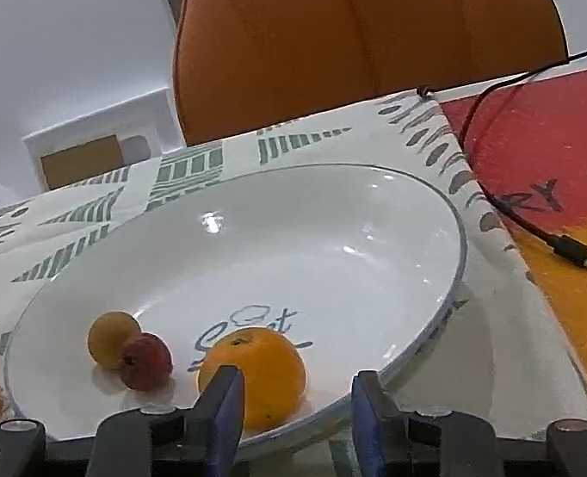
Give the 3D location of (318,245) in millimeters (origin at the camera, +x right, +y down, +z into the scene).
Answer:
(13, 4, 328)

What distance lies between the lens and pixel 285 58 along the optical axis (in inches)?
29.74

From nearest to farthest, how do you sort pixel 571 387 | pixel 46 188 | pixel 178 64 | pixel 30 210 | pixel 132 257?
pixel 571 387 < pixel 132 257 < pixel 30 210 < pixel 178 64 < pixel 46 188

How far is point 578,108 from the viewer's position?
0.434 meters

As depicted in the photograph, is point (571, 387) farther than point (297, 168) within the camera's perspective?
No

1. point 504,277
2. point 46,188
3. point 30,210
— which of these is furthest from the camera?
point 46,188

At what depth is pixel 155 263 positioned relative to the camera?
1.127 feet

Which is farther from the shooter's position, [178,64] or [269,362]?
[178,64]

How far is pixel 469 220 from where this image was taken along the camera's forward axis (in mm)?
302

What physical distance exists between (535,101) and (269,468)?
0.365 metres

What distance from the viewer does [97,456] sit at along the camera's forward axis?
7.9cm

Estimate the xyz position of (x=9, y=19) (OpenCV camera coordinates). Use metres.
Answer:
(-0.798, -0.613, 1.609)

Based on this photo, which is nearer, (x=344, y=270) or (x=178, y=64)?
(x=344, y=270)

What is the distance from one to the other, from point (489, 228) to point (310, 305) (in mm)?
90

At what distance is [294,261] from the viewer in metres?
0.330

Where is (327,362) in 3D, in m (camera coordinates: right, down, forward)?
(0.014, 0.050, 0.259)

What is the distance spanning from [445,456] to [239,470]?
160 mm

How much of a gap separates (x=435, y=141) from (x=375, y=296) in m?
0.148

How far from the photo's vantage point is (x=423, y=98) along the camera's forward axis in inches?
19.13

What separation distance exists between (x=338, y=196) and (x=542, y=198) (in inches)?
4.60

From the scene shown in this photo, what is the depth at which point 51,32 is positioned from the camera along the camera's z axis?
1.638 metres

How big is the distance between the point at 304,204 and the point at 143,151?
151.9 centimetres

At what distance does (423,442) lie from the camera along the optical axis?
0.097 metres
